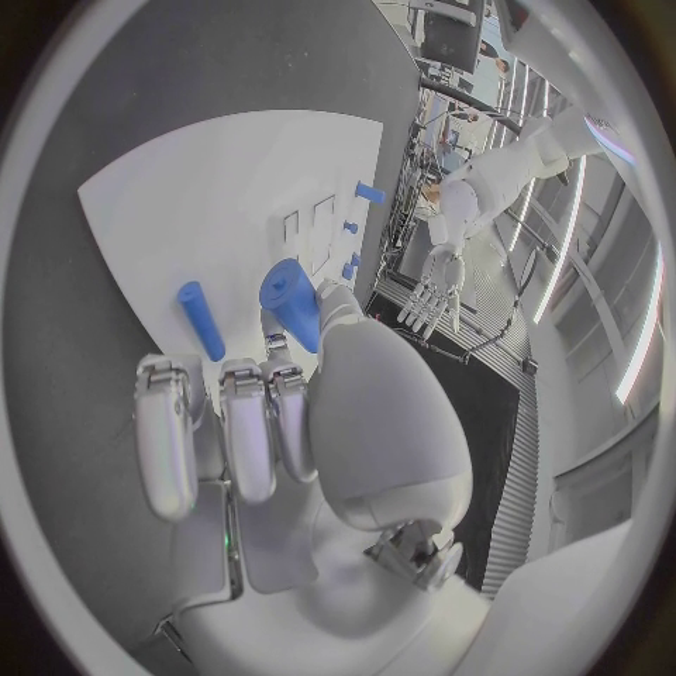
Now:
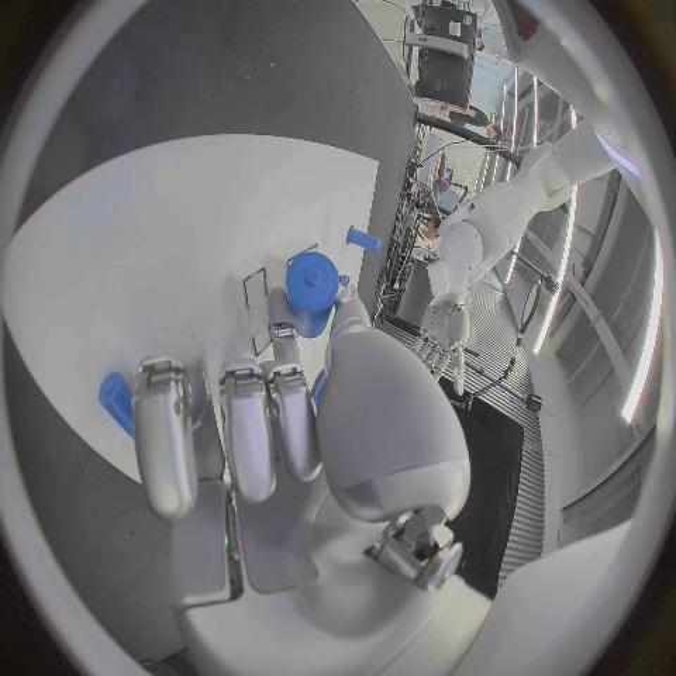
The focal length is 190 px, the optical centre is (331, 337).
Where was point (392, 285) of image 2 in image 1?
[394, 242]
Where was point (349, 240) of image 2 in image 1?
[357, 193]
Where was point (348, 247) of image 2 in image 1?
[356, 200]
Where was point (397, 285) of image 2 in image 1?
[400, 242]
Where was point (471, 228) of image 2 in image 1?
[467, 187]
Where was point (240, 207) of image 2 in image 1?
[283, 161]
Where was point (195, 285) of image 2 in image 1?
[253, 214]
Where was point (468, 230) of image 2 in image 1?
[464, 188]
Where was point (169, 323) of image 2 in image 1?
[234, 241]
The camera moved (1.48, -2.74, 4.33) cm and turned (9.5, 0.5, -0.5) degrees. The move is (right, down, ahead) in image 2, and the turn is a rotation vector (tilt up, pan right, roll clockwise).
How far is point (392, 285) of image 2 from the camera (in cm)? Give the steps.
In image 1: (394, 242)
Lens distortion: too large to triangulate
Depth ≈ 81.4 cm
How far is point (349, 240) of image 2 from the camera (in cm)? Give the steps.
In image 1: (357, 193)
Lens distortion: too large to triangulate
Depth ≈ 22.3 cm
